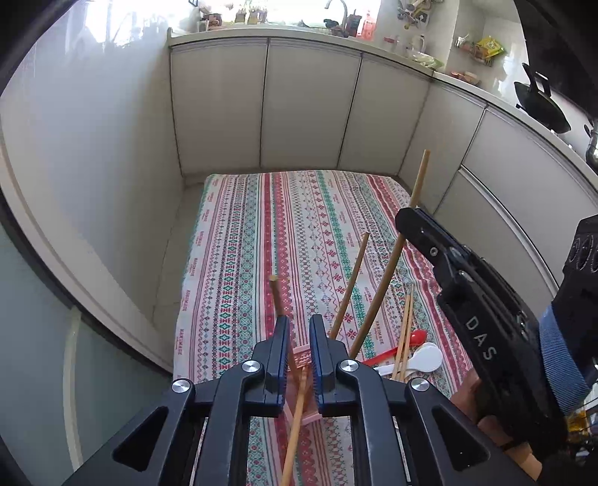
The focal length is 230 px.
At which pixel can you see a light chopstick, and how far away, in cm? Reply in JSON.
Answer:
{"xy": [297, 408], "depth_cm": 19.1}

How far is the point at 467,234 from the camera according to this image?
802mm

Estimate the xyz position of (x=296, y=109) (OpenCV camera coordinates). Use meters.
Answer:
(-0.018, -0.676, 0.855)

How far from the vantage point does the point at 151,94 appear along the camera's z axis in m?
0.495

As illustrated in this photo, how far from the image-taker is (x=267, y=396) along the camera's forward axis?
66mm

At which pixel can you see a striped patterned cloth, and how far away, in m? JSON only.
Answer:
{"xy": [299, 232], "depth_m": 0.477}

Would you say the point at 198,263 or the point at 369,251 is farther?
the point at 369,251

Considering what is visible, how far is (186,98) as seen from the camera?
0.700 meters

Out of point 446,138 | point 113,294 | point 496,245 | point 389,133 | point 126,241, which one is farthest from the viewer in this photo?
point 389,133

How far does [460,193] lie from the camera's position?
2.614 feet

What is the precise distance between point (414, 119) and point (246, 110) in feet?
2.800

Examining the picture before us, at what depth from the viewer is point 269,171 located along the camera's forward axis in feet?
3.598

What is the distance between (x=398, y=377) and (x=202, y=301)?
336 millimetres

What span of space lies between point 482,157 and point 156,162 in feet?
4.120

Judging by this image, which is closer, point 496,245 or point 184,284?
point 184,284

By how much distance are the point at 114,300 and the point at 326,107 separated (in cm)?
104.7

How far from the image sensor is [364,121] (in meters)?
0.938

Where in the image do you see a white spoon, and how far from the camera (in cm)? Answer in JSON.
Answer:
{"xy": [426, 359], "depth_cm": 31.9}

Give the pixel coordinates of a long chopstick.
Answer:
[421,176]

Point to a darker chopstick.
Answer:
(276, 295)

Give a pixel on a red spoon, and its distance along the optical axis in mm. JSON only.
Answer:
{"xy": [415, 338], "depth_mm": 345}

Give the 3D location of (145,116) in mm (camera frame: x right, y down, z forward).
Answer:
(-498, -471, 503)

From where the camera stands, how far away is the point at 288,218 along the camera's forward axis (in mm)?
501
